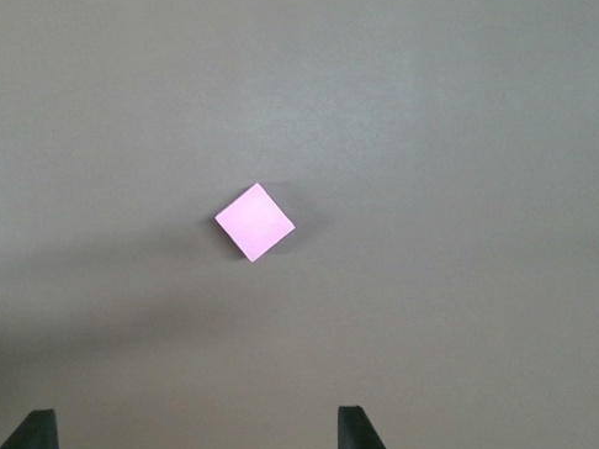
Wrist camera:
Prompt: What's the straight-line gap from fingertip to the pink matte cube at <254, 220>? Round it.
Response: 35cm

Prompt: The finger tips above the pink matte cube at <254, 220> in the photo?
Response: no

